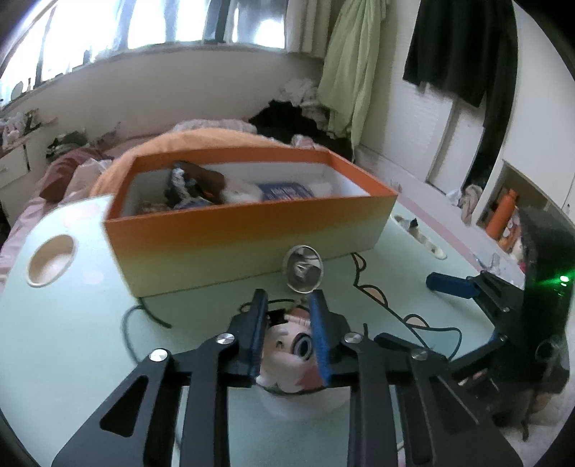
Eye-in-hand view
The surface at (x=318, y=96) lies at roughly 111.3cm from the camera.
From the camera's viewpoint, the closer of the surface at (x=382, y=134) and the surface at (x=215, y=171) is the surface at (x=215, y=171).
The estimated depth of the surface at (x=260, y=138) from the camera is 38.3cm.
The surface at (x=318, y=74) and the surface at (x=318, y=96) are 34.2cm apart.
